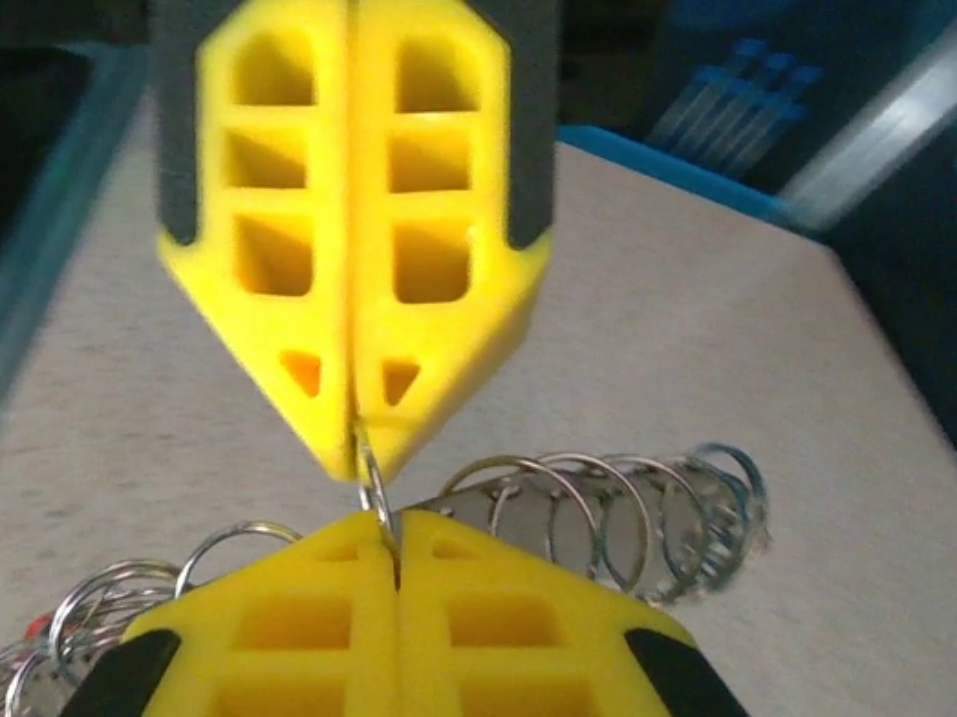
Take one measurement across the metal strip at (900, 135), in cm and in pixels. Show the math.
Physical size ≈ 6.7 cm
Edges: (871, 104), (916, 152)
Apparent size = sqrt((916 - 871)^2 + (152 - 104)^2) = 66 px
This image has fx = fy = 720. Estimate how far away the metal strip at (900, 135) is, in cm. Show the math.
Depth = focal length * physical size / apparent size = 720 * 6.7 / 66 = 73.1 cm
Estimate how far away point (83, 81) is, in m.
0.462
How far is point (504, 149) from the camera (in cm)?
8.8
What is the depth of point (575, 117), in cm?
14.5
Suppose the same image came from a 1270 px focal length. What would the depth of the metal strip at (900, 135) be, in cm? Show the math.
Depth = focal length * physical size / apparent size = 1270 * 6.7 / 66 = 128.9 cm
